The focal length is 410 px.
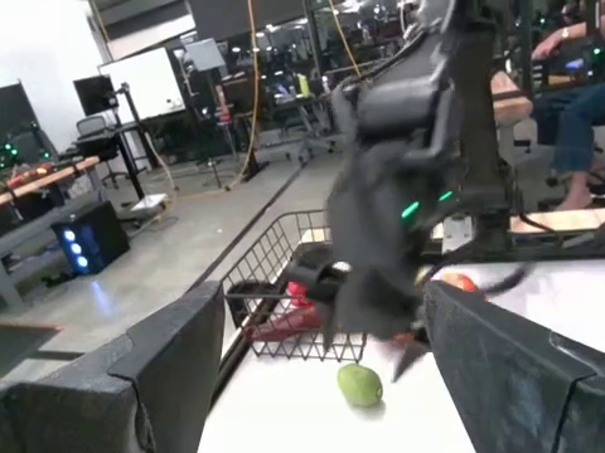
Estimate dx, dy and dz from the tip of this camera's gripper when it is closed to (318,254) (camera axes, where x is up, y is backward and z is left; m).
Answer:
(-0.009, -0.304, -0.010)

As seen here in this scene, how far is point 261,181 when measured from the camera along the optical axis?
4331 mm

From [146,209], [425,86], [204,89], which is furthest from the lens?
[204,89]

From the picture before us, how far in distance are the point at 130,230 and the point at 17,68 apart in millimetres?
2365

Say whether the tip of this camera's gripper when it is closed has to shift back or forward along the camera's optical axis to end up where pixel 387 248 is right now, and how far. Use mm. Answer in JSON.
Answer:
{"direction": "forward", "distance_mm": 166}

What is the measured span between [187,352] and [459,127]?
302 millimetres

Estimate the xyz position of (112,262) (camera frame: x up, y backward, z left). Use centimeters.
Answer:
(-29.0, -322.2, 153.2)

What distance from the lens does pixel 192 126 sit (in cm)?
460.9

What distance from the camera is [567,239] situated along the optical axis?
26.76 inches

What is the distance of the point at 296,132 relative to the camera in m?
4.823

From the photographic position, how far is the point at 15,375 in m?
2.075

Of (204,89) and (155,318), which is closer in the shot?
(155,318)

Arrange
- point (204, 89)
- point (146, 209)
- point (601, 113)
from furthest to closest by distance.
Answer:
point (204, 89) > point (146, 209) > point (601, 113)

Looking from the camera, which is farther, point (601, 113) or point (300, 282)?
point (601, 113)

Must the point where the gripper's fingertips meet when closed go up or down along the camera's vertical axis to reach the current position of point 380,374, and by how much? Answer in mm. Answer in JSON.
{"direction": "down", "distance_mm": 169}

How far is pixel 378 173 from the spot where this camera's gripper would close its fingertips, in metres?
0.178

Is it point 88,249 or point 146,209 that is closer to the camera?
point 88,249

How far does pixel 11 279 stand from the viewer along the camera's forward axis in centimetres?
277.2

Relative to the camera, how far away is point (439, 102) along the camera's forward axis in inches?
12.43

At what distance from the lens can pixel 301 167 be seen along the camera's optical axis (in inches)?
174.43

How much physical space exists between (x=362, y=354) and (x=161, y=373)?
52.5cm

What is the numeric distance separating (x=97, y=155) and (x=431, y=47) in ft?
11.933

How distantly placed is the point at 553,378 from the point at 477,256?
700 millimetres

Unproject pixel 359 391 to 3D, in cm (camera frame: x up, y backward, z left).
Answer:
(-19.1, -46.9, -6.5)

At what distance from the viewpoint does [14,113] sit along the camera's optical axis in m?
4.132

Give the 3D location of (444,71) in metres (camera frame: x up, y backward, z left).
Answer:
(0.129, -0.342, -0.117)

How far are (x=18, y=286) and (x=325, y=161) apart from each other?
3.055 m
